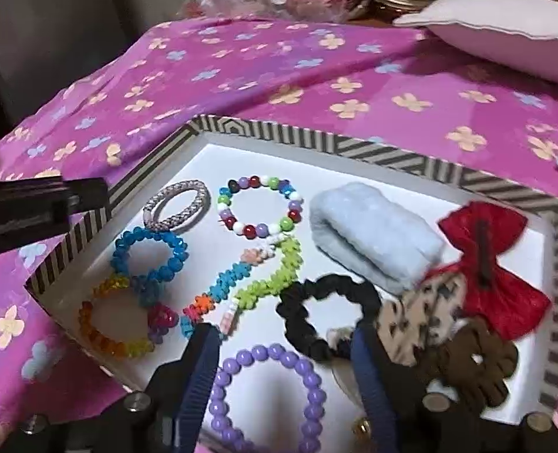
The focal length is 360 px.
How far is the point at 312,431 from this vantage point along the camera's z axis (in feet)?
0.524

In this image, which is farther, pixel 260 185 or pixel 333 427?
pixel 260 185

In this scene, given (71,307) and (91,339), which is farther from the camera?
(71,307)

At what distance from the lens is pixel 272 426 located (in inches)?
6.65

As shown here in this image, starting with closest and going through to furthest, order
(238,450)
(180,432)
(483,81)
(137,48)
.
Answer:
(180,432), (238,450), (483,81), (137,48)

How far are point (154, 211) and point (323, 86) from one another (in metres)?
0.259

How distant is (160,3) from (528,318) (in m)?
1.745

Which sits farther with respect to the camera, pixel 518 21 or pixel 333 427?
pixel 518 21

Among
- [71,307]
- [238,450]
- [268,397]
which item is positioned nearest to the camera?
[238,450]

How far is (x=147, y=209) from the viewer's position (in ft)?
0.983

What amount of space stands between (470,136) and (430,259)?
0.643 ft

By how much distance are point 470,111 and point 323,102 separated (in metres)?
0.169

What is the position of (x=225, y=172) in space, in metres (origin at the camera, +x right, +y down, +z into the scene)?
(-0.049, -0.050, 0.323)

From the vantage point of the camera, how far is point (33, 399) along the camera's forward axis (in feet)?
0.632

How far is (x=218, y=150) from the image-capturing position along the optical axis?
1.144 ft

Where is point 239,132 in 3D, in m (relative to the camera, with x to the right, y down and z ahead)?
(-0.037, -0.088, 0.328)

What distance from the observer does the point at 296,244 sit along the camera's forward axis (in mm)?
250

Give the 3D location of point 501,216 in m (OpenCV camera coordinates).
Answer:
(0.155, -0.009, 0.217)

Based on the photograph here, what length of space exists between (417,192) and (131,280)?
0.742ft

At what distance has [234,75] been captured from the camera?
1.622 feet

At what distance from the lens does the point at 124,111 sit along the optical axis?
0.478 meters

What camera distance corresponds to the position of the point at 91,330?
0.721 feet
